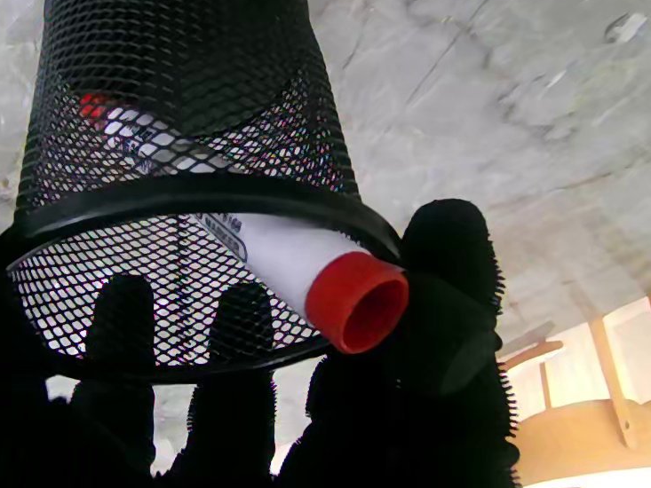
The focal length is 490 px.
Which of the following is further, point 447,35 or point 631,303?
point 631,303

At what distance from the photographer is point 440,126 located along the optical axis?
21.5 cm

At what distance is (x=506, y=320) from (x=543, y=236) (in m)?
0.137

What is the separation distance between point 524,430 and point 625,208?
0.848 ft

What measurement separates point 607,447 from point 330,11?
406 millimetres

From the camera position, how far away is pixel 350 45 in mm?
170

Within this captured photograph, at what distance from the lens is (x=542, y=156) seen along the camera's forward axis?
9.77 inches

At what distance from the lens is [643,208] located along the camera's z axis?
31.0 centimetres

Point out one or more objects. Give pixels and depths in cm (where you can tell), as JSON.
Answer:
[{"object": "red cap", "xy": [354, 300]}, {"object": "marble table", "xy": [559, 115], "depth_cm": 22.6}, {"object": "black mesh pen cup", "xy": [187, 115]}]

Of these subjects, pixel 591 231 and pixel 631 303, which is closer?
pixel 591 231

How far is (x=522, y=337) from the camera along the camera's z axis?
0.480m

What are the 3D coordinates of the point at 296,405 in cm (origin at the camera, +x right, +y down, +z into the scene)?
(-3.7, 19.8, 59.0)

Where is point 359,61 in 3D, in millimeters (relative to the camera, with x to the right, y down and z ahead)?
(10, -63, 177)

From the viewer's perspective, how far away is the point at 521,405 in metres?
0.497

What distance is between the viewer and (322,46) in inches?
6.60

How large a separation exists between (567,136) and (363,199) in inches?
3.52

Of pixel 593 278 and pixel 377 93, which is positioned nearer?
pixel 377 93

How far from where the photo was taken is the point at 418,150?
0.225m
